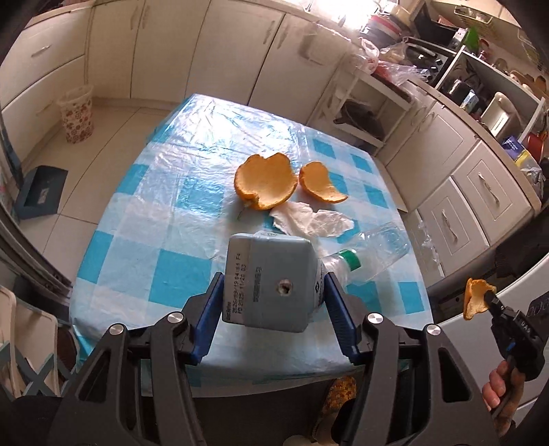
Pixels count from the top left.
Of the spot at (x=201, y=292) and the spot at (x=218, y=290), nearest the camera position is the spot at (x=218, y=290).
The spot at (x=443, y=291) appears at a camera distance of eighty-four centimetres.
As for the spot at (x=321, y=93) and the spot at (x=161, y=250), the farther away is the spot at (x=321, y=93).
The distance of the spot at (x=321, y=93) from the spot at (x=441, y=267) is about one hundred four centimetres.
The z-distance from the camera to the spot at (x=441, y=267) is sixty-one centimetres.
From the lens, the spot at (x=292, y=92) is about ninety-nine centimetres away.
